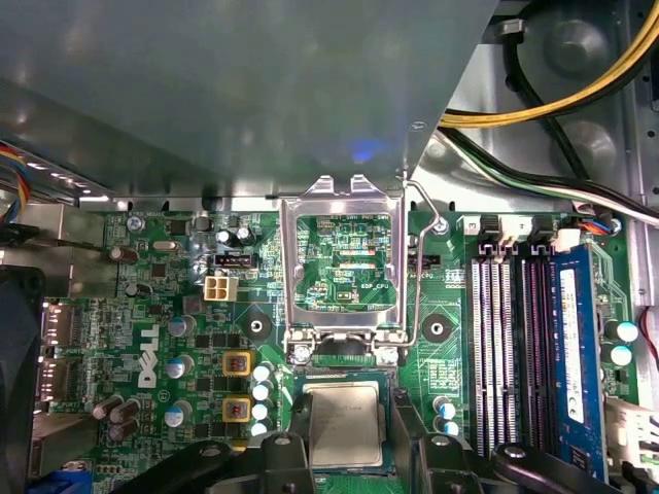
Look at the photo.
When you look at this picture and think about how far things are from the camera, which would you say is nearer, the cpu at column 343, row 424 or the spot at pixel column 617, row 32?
The cpu at column 343, row 424 is the nearer one.
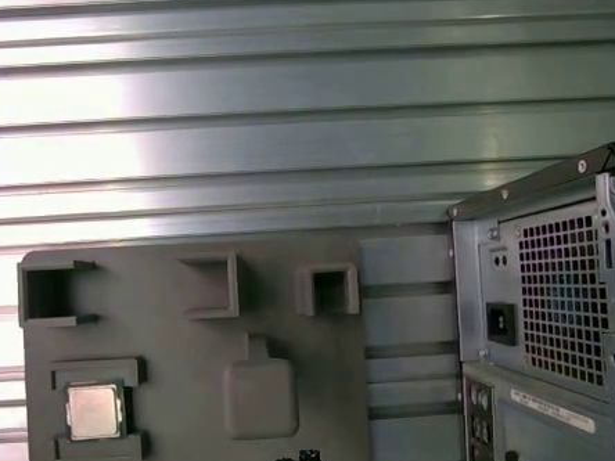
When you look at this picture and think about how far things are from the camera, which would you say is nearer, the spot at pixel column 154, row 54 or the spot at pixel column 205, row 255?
The spot at pixel column 205, row 255 is the nearer one.
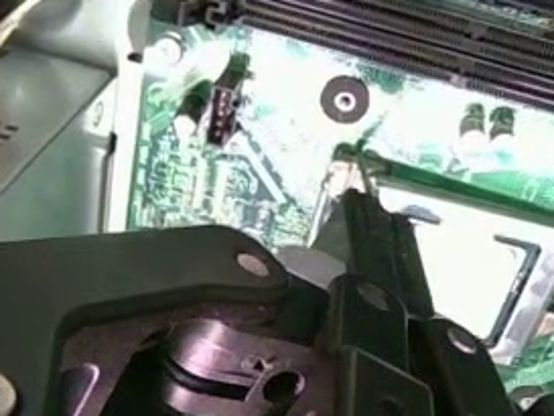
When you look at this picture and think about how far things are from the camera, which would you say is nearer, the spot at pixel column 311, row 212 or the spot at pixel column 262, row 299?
The spot at pixel column 262, row 299 is the nearer one.
